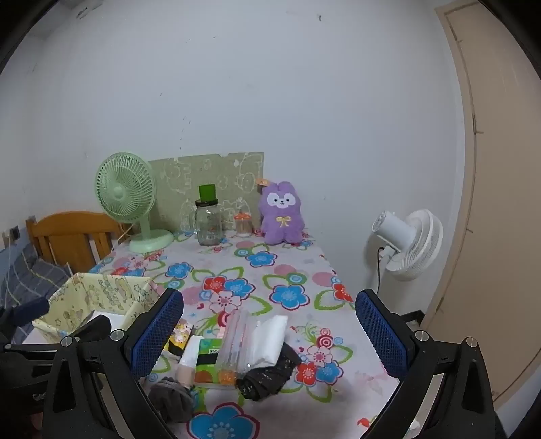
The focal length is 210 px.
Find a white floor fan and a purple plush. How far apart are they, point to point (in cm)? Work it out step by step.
White floor fan: pixel (414, 239), depth: about 60.7 cm
Purple plush: pixel (282, 224), depth: about 63.0 cm
Gap in the image plane: about 47.5 cm
Depth gap = 63.0 - 60.7 = 2.3 cm
Straight-line distance = sqrt(gap in the image plane^2 + depth gap^2) = sqrt(47.5^2 + 2.3^2) = 47.6 cm
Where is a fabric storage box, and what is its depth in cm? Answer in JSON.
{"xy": [128, 296], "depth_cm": 28.8}
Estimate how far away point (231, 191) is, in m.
0.730
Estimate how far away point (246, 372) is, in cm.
20.0
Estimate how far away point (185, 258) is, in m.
0.557
